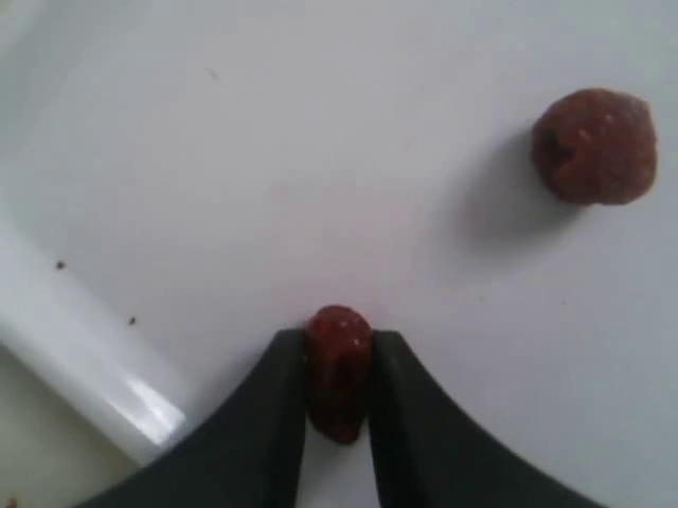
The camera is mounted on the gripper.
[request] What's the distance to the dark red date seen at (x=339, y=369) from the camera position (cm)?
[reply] I'd say 10.7 centimeters.
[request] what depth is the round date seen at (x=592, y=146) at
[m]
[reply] Depth: 0.103 meters.
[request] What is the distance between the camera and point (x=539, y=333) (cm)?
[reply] The camera is 12.6 centimeters from point (x=539, y=333).
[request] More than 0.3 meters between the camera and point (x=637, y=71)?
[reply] No.
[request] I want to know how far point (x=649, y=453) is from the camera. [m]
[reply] I'd say 0.127 meters.
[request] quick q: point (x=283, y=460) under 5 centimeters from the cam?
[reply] No.
